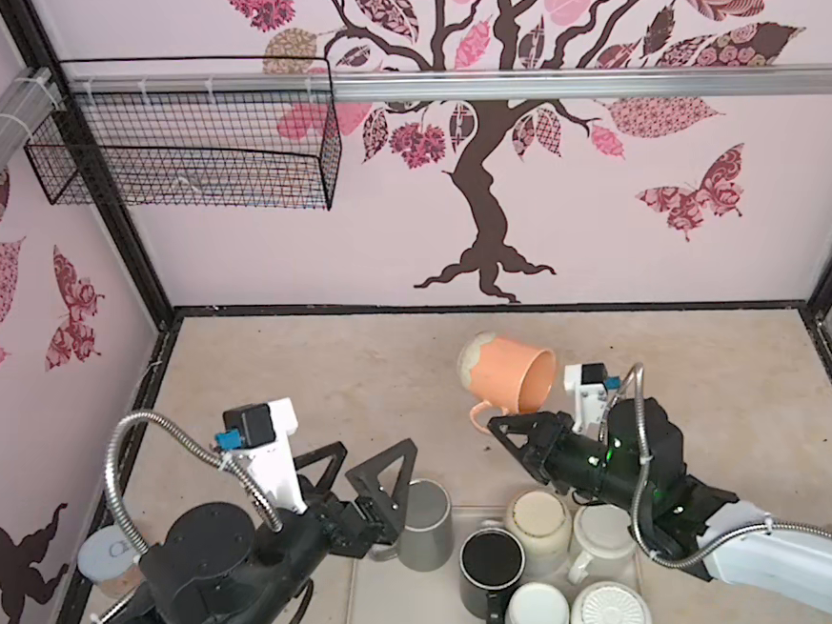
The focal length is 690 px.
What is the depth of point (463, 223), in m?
1.15
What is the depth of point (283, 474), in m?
0.54
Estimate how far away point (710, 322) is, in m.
1.22
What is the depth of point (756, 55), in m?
0.95
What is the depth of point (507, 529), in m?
0.87
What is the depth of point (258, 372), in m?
1.16
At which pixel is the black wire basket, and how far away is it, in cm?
(164, 135), 97.4 cm
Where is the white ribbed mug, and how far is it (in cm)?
(612, 620), 79.8 cm
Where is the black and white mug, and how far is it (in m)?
(537, 620), 0.787 m
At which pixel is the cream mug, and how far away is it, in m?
(542, 517), 0.875 m
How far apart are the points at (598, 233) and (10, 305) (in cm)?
87.5
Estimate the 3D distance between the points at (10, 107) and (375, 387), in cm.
60.9
